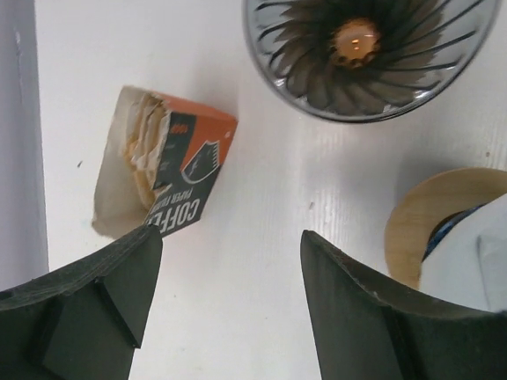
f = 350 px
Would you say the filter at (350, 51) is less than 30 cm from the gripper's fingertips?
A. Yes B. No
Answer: A. Yes
